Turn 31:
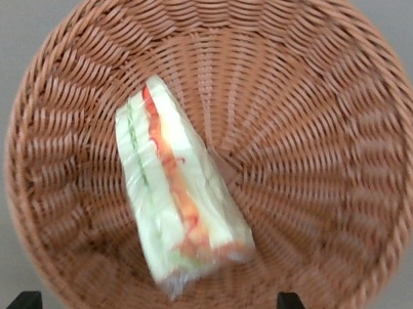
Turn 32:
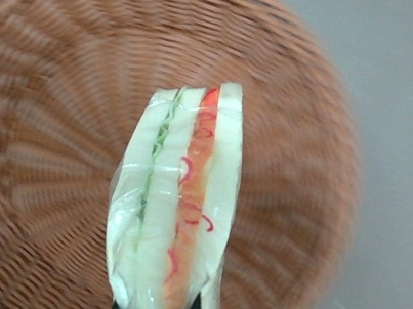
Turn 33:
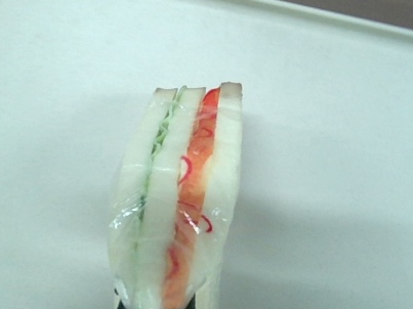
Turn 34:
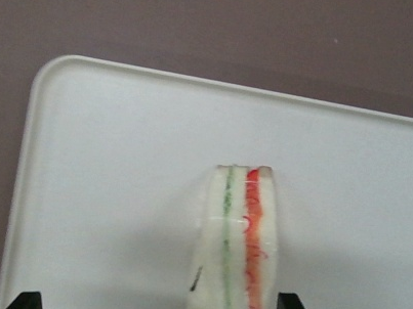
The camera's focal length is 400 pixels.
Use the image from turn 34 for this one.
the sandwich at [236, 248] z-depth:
295 mm
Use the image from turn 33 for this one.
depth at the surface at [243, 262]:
268 mm
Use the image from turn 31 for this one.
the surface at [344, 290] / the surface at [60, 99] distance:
253 mm
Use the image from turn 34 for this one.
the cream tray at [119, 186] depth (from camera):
336 mm
